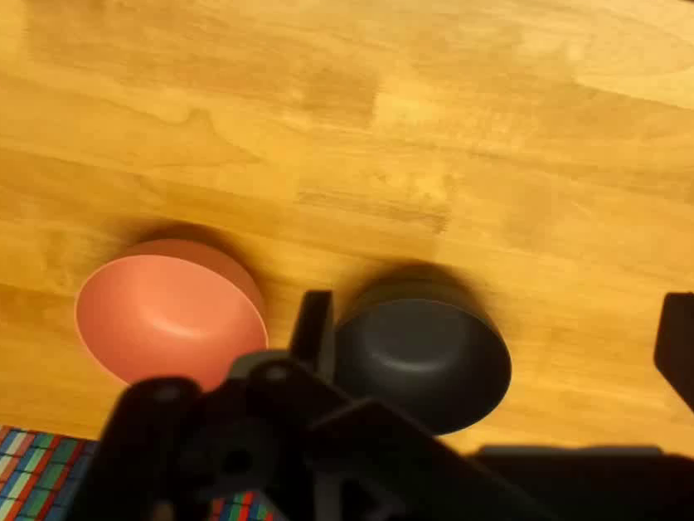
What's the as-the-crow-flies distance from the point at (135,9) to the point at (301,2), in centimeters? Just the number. 12.4
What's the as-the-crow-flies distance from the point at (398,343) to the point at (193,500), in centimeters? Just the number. 50.7
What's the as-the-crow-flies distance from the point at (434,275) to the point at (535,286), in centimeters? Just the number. 9.4
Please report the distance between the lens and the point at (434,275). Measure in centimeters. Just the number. 56.2
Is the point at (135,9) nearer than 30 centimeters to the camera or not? No
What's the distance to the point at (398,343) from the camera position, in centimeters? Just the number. 61.1
